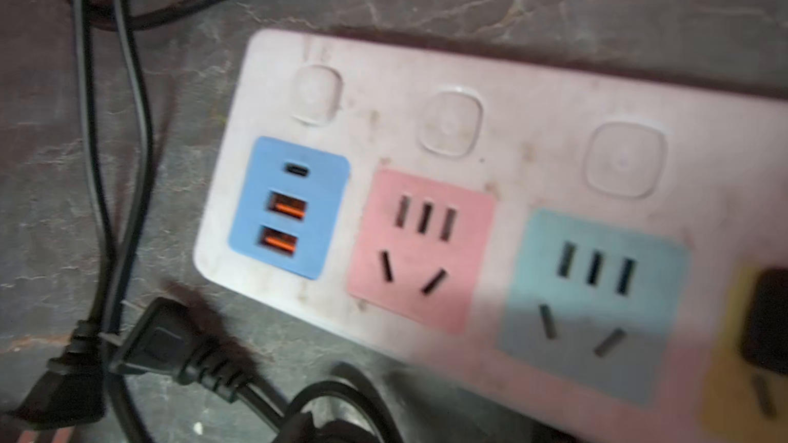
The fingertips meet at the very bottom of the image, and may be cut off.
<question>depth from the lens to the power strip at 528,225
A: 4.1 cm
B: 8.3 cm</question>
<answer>B</answer>
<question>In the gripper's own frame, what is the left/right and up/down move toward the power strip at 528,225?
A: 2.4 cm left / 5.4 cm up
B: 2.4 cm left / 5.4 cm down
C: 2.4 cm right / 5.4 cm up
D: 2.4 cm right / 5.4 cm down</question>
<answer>C</answer>
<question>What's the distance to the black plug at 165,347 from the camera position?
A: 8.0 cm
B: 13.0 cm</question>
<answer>B</answer>
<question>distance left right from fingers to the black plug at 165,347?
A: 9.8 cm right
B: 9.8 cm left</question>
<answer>B</answer>
